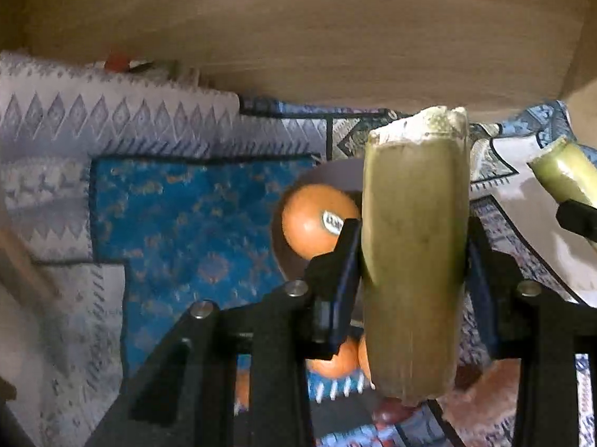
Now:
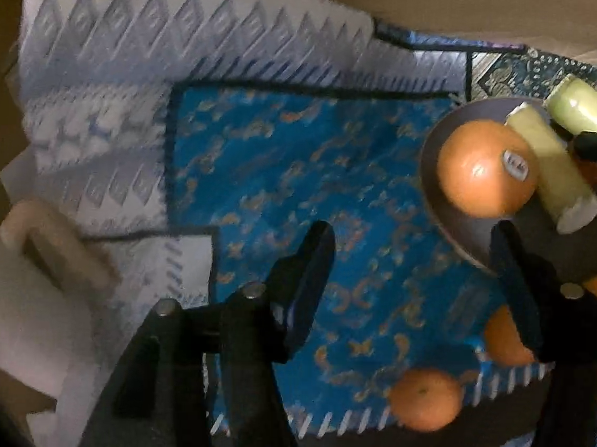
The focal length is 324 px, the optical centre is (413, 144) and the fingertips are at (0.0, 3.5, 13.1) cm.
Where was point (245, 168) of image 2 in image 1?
[145, 215]
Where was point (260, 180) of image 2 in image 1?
[156, 225]
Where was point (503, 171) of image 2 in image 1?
[323, 227]
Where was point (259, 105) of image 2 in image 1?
[151, 171]
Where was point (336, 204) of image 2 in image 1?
[211, 246]
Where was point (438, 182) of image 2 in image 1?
[283, 233]
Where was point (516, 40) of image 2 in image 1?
[377, 104]
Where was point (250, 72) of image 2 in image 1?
[143, 148]
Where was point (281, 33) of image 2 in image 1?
[162, 121]
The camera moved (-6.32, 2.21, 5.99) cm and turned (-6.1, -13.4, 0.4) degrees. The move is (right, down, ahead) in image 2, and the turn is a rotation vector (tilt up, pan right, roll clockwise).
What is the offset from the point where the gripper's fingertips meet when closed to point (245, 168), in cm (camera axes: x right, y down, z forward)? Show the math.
Same point in image 1: (145, 215)
Lens distortion: too large to triangulate
Estimated depth ≈ 18.9 cm
Right of the camera ≈ -10.9 cm
Down from the camera ≈ 1.6 cm
From the fingertips = (right, down, depth) − fingertips = (-10.9, 1.6, 18.9) − (0.0, 3.5, 13.1) = (-10.9, -1.9, 5.8) cm
Between the fingers? no
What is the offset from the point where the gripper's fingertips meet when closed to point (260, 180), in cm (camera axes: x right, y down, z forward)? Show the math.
Same point in image 1: (156, 225)
Lens distortion: too large to triangulate
Estimated depth ≈ 20.3 cm
Right of the camera ≈ -10.5 cm
Down from the camera ≈ 2.5 cm
From the fingertips = (right, down, depth) − fingertips = (-10.5, 2.5, 20.3) − (0.0, 3.5, 13.1) = (-10.5, -1.0, 7.2) cm
Between the fingers? no
